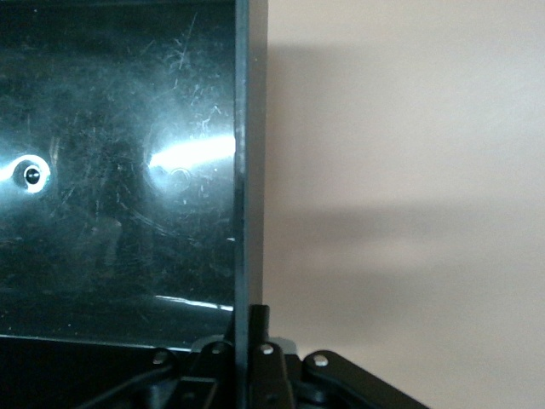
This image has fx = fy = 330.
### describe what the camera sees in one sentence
A scuffed, shiny black bin or tray with a screw in its base fills the left side, its upright edge runs down to dark gripper fingers at the bottom, and a plain pale surface with soft shadows is on the right.

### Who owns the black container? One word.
Unknown

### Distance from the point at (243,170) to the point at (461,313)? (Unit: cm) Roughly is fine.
28cm

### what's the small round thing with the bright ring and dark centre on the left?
Looks like a screw or bolt head

